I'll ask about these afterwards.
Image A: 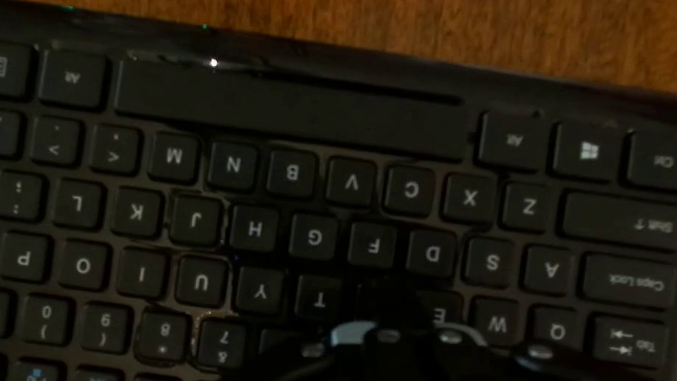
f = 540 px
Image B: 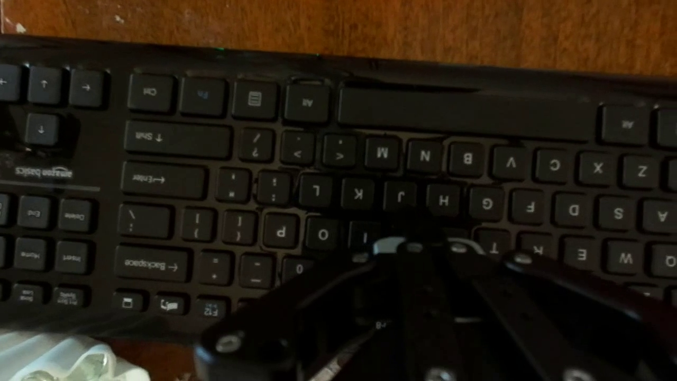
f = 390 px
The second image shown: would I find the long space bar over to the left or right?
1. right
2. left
1.
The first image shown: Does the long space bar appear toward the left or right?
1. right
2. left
2.
